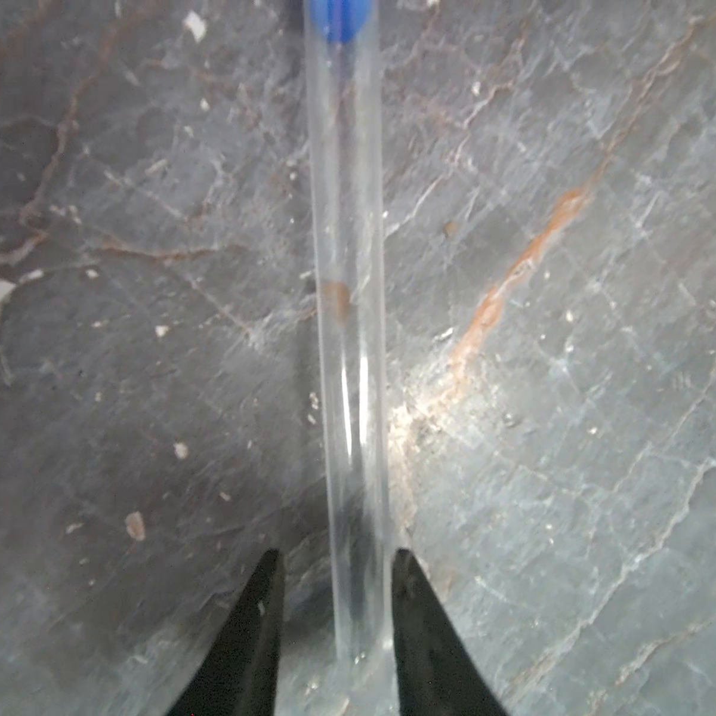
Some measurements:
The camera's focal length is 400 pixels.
Where does the test tube at (341, 23) sit relative to the end effector, in its frame, along all three axes? Measure in cm. Answer in a sentence. -> The move is 0.2 cm right, 10.8 cm up and 4.5 cm forward.
